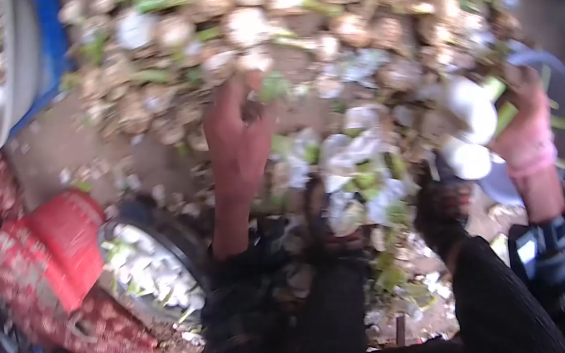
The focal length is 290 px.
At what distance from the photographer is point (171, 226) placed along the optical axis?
0.525 meters

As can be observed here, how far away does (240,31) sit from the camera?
0.970 ft

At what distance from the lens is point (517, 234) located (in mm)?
219

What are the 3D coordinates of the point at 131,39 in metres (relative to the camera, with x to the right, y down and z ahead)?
(-0.191, -0.165, 0.294)

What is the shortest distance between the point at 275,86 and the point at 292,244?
10.99 inches

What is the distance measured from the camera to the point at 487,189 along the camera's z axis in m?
0.358

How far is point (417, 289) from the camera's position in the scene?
0.505 metres

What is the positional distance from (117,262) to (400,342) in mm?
643

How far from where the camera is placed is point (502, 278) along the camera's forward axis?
8.39 inches

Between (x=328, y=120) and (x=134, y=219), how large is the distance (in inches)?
15.92

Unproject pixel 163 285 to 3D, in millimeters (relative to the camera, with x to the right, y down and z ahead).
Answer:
(-250, 236, 543)

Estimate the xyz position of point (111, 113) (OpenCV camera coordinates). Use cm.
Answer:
(-28.5, -9.5, 40.9)

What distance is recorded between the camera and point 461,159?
0.254m

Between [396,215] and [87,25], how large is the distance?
605 millimetres

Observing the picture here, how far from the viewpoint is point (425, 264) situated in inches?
20.85

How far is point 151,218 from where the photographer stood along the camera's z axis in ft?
1.656

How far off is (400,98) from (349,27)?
129mm
